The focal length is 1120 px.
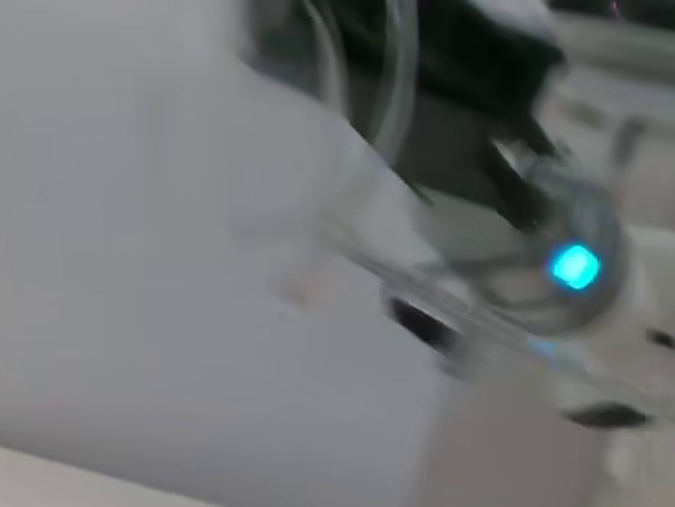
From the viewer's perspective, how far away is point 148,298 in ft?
2.59

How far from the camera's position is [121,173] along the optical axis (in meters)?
0.79

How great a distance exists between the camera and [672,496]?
5.592 feet

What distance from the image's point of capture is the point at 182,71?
0.78 m

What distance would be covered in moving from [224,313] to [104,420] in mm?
111

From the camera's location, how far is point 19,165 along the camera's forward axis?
0.79m

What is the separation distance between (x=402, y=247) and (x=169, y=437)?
20.9 cm

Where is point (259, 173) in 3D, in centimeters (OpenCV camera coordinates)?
(-5.3, -5.6, 77.8)

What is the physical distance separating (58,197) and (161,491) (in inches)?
8.49

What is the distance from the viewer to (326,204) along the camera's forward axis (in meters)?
0.79

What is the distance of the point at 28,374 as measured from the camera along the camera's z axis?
0.80m

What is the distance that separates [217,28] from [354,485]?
0.33m

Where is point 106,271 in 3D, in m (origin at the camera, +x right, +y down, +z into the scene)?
(-0.159, 0.012, 0.789)

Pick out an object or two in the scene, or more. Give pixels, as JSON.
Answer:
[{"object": "clear glasses", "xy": [394, 23]}]

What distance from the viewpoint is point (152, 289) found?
31.02 inches
